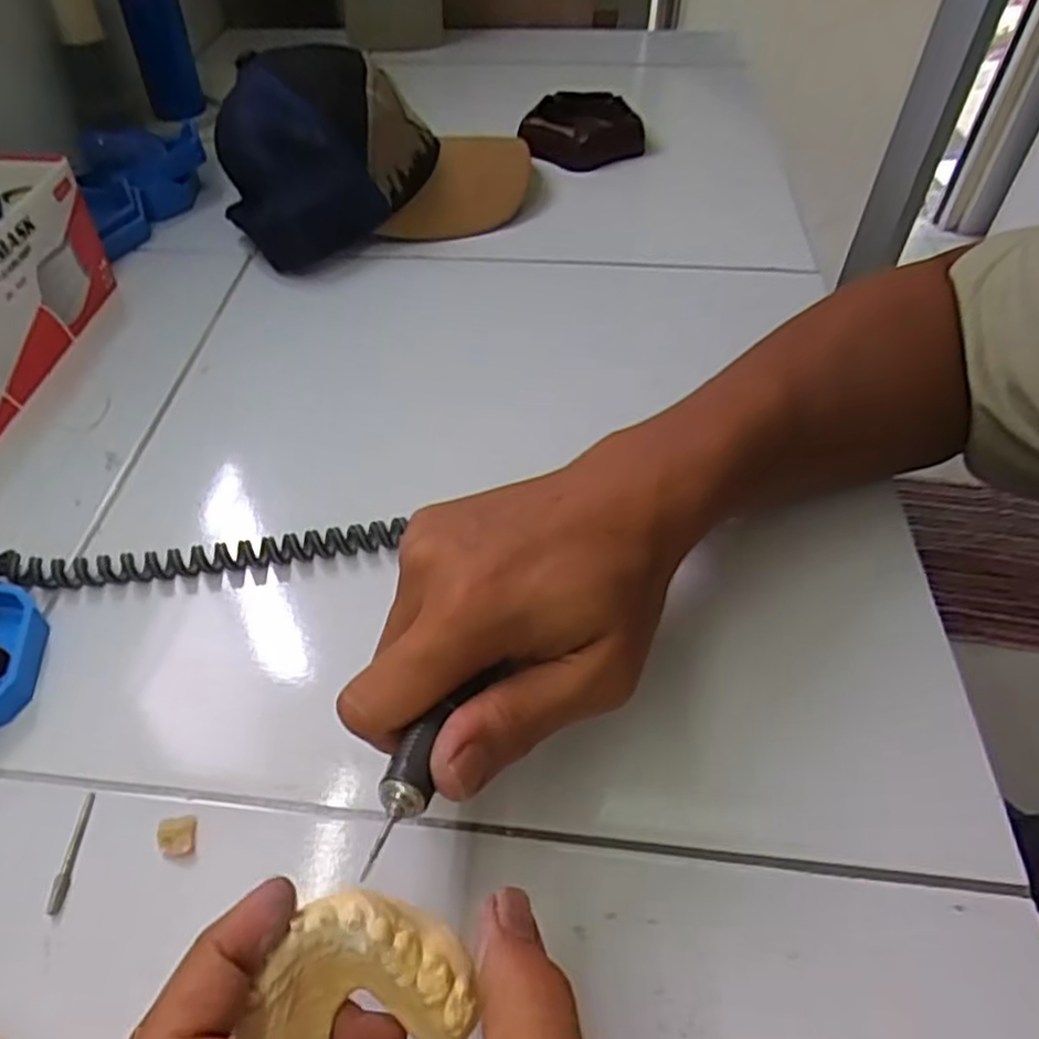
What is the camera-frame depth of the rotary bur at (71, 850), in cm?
28.1
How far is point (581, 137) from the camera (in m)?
0.63
